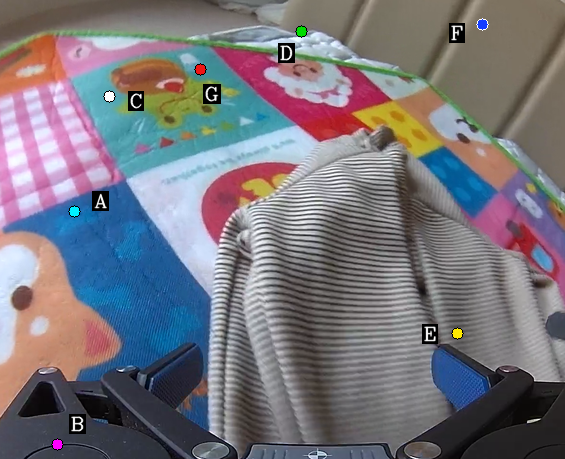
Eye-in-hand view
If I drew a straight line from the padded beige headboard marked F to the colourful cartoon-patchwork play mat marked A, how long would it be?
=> ~70 cm
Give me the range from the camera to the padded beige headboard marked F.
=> ~52 cm
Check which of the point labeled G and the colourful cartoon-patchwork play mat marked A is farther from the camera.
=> the point labeled G
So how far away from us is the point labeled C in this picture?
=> ~33 cm
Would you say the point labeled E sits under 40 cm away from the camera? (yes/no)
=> yes
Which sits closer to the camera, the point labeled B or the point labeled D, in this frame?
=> the point labeled B
